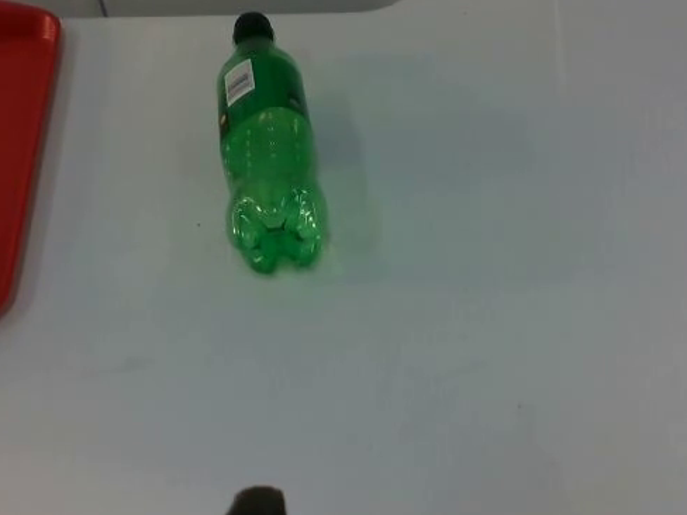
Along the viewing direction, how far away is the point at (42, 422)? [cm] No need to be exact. 47
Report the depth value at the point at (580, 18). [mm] 711
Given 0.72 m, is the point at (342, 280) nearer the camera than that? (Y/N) Y.
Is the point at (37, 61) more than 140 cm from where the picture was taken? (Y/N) N.
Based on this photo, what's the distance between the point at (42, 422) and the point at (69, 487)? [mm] 48
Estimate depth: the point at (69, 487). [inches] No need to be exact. 17
